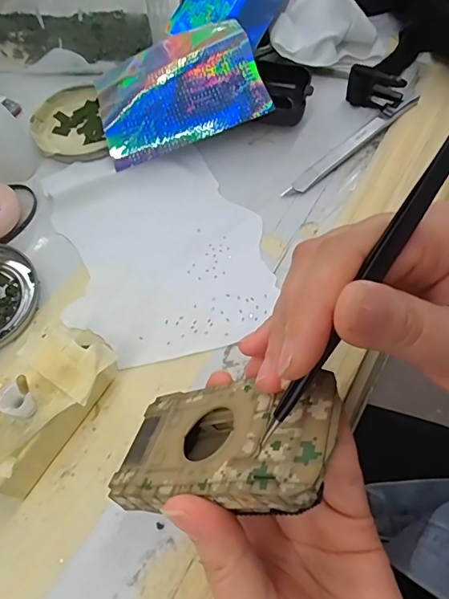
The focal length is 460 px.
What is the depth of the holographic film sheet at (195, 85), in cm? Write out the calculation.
Opposite edges: (100, 117), (255, 61)
Actual size ~ 12.5 cm
Size in the image = sqrt((255 - 100)**2 + (117 - 61)**2) = 165 px
Distance = focal length * actual size / size in the image = 460 * 12.5 / 165 = 34.8 cm
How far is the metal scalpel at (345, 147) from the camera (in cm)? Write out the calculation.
Opposite edges: (285, 196), (418, 95)
Actual size ~ 12.4 cm
Size in the image = sqrt((418 - 285)**2 + (196 - 95)**2) = 167 px
Distance = focal length * actual size / size in the image = 460 * 12.4 / 167 = 34.2 cm
